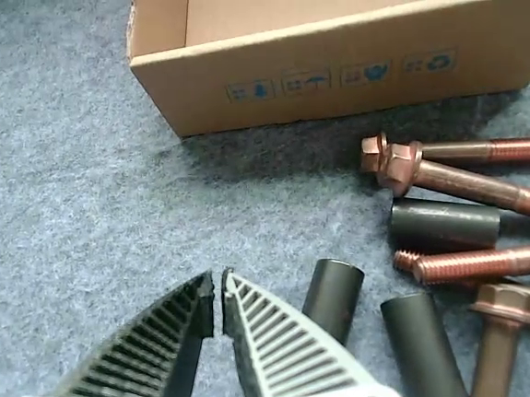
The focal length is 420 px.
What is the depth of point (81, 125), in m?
0.222
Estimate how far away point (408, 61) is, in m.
0.152
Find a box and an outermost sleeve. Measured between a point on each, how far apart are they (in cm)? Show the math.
Box: at (309, 64), depth ≈ 15.3 cm
Outermost sleeve: at (334, 296), depth ≈ 14.2 cm
Difference in the image plane ≈ 8.3 cm
Depth difference = 15.3 - 14.2 = 1.1 cm
Distance = sqrt(difference in the image plane^2 + depth difference^2) = sqrt(8.3^2 + 1.1^2) = 8.4 cm
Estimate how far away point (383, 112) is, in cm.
18.0
